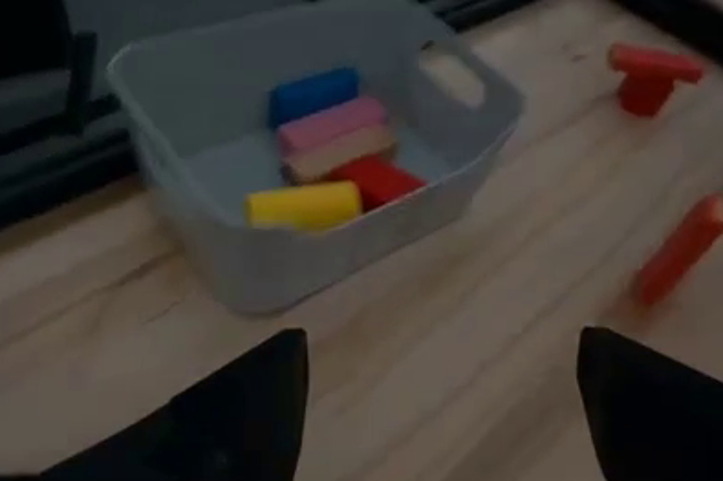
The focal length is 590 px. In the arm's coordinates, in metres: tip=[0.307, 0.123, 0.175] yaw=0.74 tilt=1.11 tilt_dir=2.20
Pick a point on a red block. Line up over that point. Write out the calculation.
Red block: pixel (383, 181)
Spot straight below the gripper: below the image
Gap right in the image ~ 0.012 m
Gap up in the image ~ 0.207 m
Image right, in the arm's axes = (cos(yaw), sin(yaw)) = (cos(0.74), sin(0.74)) = (0.738, 0.674)
Image up, in the arm's axes = (-sin(yaw), cos(yaw)) = (-0.674, 0.738)
Move = gap right * image right + gap up * image up = 0.012 * (0.738, 0.674) + 0.207 * (-0.674, 0.738) = (-0.131, 0.161) m
Goal = tip + move = (0.307, 0.123) + (-0.131, 0.161) = (0.176, 0.284) m
Distance to move = sqrt((-0.131)**2 + 0.161**2) = 0.208 m
Lined up already (within 0.02 m)? 0.208 >= 0.02, so no
